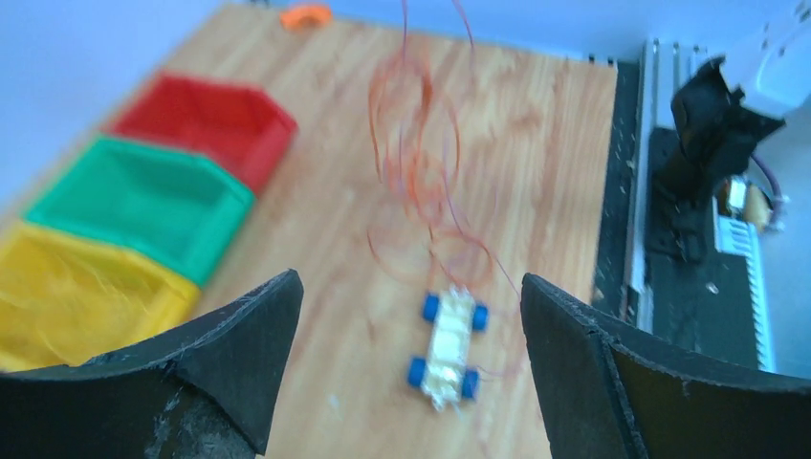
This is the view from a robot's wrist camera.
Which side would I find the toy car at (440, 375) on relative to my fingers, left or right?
right

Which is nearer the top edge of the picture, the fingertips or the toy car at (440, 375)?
the fingertips

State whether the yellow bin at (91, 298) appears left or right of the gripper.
left

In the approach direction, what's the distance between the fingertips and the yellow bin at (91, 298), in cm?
13.7 cm

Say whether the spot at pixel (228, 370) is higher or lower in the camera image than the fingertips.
lower

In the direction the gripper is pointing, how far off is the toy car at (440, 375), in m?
0.052 m

